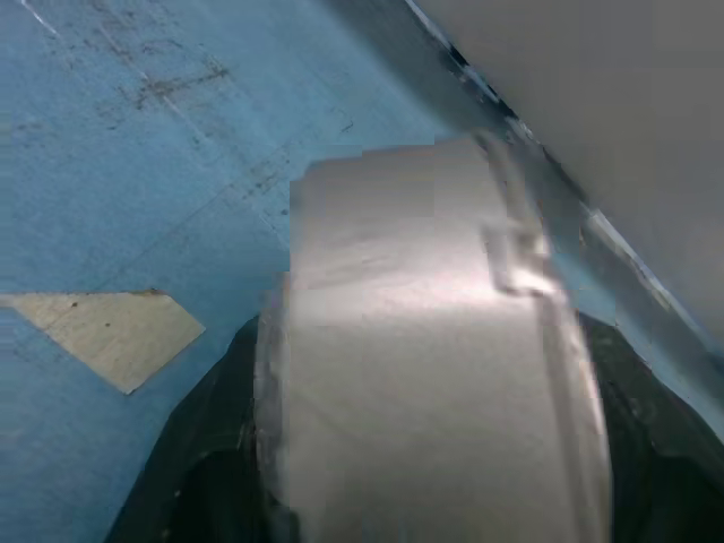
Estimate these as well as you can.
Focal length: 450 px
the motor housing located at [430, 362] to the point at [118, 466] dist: 6 cm
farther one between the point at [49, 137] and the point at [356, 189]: the point at [49, 137]
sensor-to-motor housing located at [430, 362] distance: 6 cm
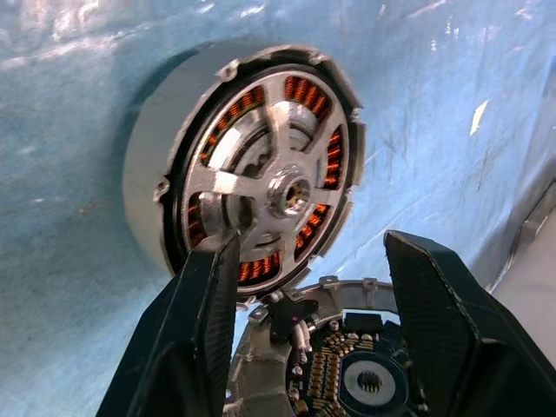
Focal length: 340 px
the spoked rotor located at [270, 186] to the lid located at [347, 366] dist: 6 cm
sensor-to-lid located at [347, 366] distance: 10 cm
